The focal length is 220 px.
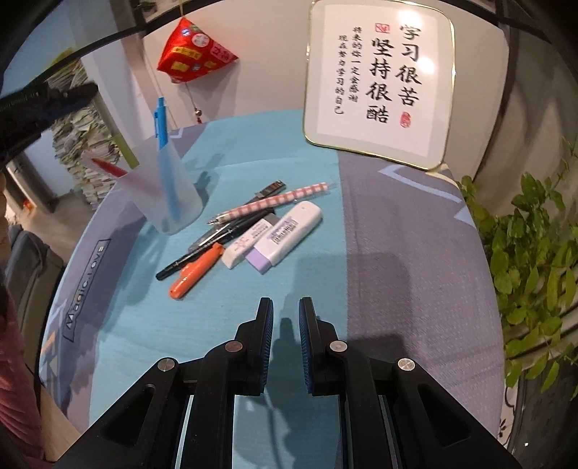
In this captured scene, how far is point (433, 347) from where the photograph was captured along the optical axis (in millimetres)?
129

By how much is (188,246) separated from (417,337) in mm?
229

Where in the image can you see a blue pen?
(163, 126)

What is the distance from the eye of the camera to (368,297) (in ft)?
0.535

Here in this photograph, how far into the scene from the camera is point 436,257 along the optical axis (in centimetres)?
17.0

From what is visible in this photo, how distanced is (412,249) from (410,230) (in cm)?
2.2

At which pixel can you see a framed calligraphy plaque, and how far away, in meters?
(379, 79), 0.198 meters

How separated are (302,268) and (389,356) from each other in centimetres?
10.0

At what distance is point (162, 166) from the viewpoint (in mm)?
177

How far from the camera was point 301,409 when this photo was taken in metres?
0.123

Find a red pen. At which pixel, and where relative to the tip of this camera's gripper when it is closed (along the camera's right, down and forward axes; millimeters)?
(108,168), offset (-171, -111, 22)

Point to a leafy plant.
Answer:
(535, 245)

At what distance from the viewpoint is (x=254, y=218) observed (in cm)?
21.5

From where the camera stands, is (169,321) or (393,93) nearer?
(169,321)

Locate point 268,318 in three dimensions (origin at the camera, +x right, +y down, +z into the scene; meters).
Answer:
(-0.009, 0.034, 0.101)

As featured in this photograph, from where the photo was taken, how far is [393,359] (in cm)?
13.2

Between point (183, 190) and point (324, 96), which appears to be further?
point (324, 96)

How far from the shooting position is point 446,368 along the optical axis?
0.117 m

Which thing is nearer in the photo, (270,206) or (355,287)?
(355,287)

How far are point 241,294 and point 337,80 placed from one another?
277mm

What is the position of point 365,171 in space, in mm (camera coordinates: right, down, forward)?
(92, -89, 243)
